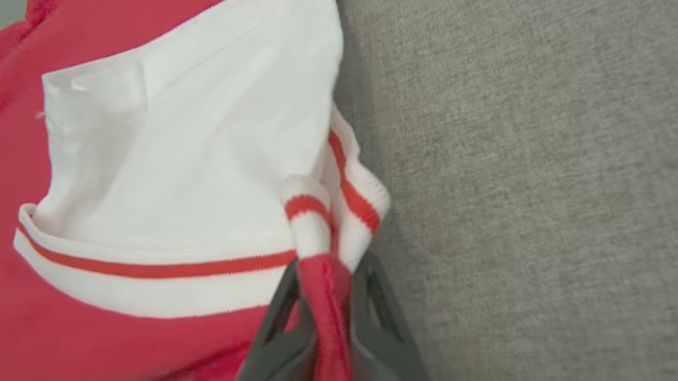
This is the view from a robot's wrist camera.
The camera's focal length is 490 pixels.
The distance from the camera to the point at (655, 31) is 124 mm.
Of the point at (275, 8) and the point at (449, 374), the one with the larger depth is the point at (275, 8).
The offset in depth of the point at (359, 69) relative to the point at (626, 155) is 43 mm.
Measured from the camera, the point at (60, 335) is 153 mm away.
Judging by eye, the point at (105, 269) is 143 mm from the camera.
